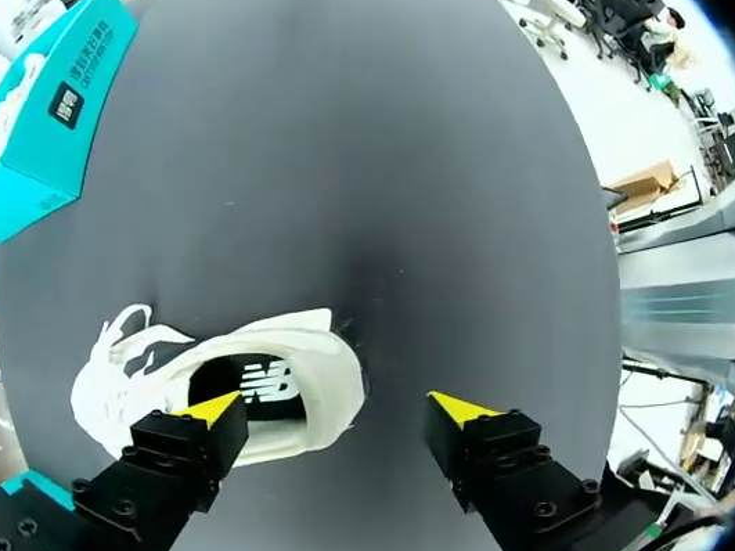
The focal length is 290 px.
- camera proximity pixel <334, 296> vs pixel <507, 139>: Pixel <334, 296>.
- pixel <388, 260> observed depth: 9.6 in.
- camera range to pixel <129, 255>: 8.6 in.
